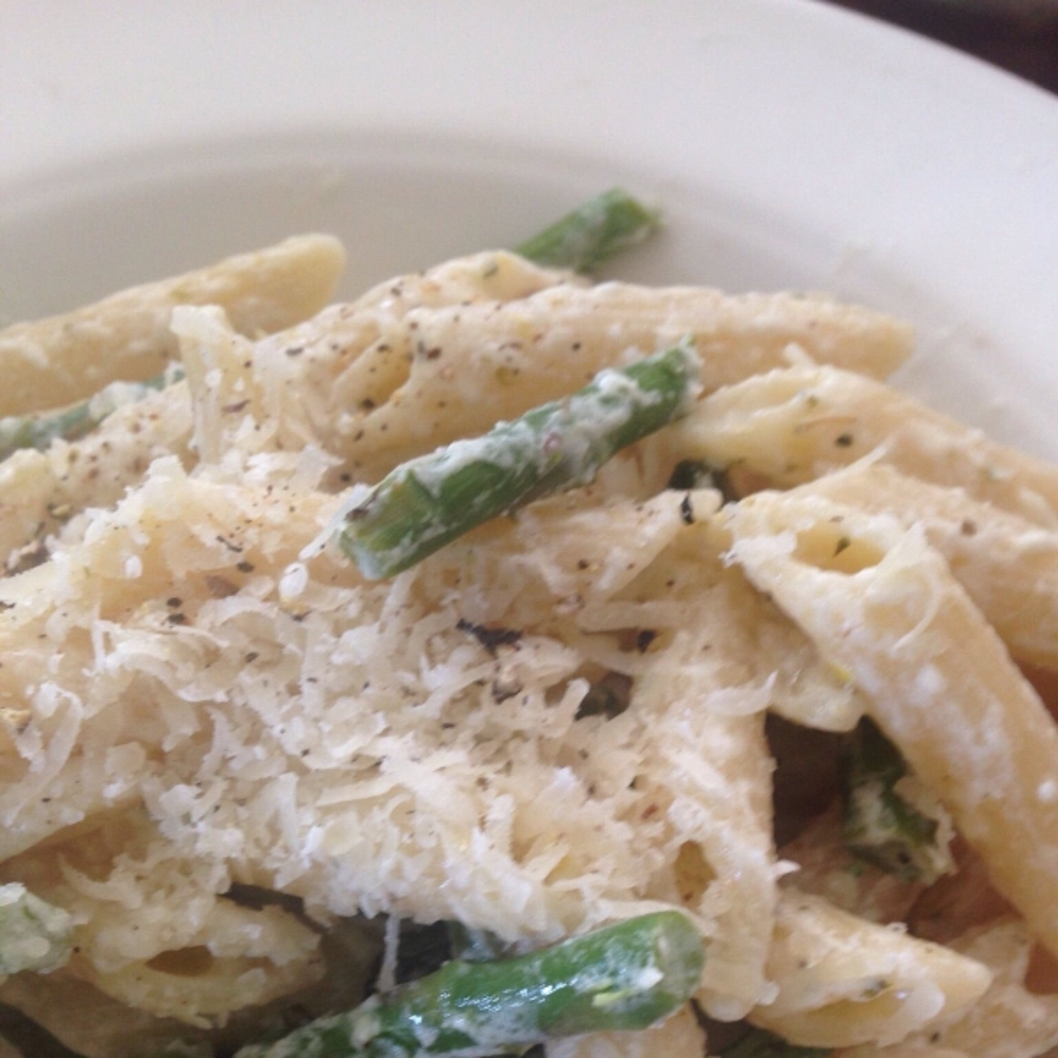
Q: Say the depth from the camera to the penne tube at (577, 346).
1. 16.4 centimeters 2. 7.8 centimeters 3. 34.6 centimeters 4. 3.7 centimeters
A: 1. 16.4 centimeters
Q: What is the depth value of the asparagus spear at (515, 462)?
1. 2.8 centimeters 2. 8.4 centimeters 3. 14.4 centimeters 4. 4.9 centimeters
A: 3. 14.4 centimeters
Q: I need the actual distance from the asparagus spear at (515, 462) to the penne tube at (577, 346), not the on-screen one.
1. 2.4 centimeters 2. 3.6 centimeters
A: 1. 2.4 centimeters
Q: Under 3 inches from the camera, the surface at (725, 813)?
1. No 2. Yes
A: 1. No
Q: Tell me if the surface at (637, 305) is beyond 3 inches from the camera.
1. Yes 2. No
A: 1. Yes
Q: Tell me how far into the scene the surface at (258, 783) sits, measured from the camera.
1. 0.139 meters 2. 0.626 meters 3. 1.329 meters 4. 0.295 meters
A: 1. 0.139 meters
